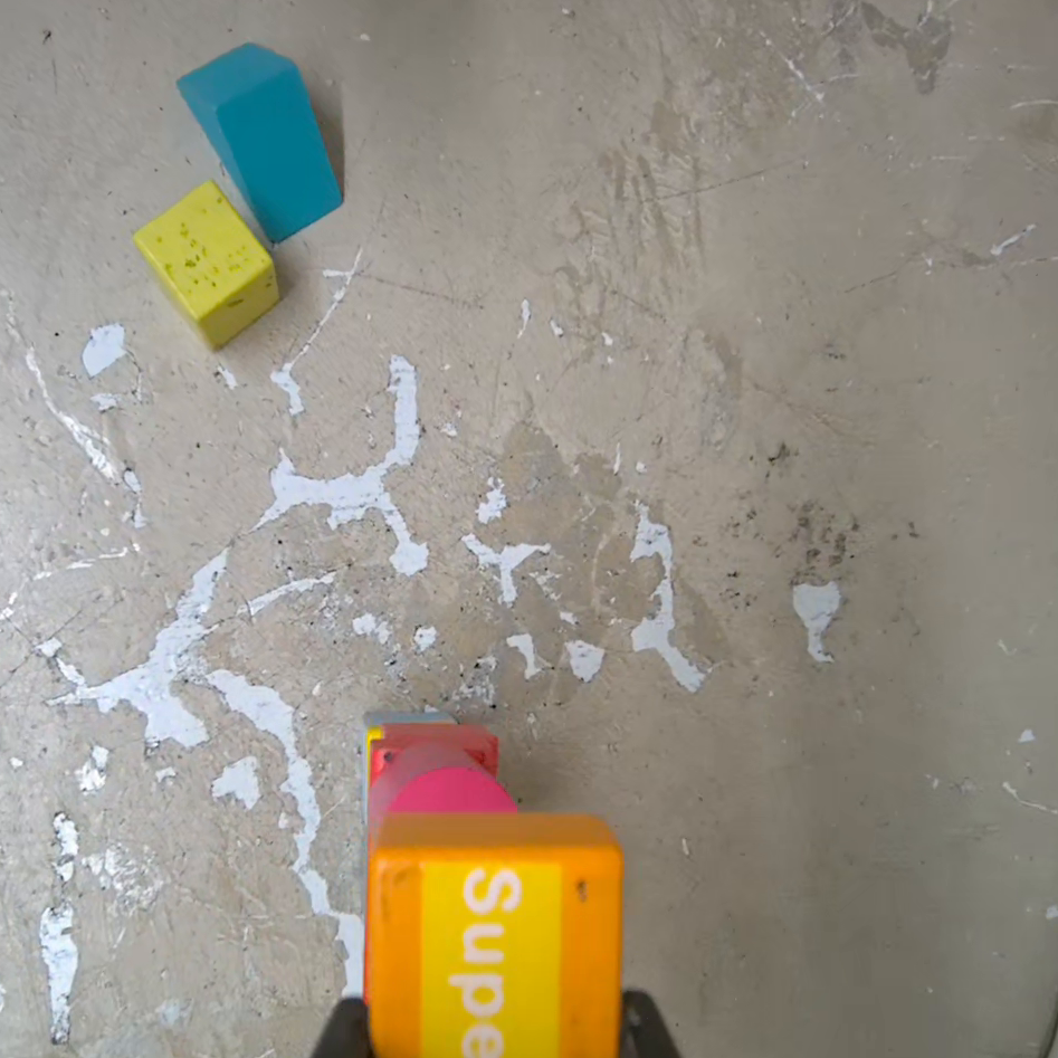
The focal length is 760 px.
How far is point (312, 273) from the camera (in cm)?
26.2
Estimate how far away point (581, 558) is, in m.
0.280
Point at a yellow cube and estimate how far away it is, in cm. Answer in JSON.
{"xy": [202, 249], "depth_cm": 22.7}
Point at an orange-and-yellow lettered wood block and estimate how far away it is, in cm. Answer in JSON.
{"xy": [493, 947], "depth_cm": 8.1}
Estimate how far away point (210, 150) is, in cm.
25.6
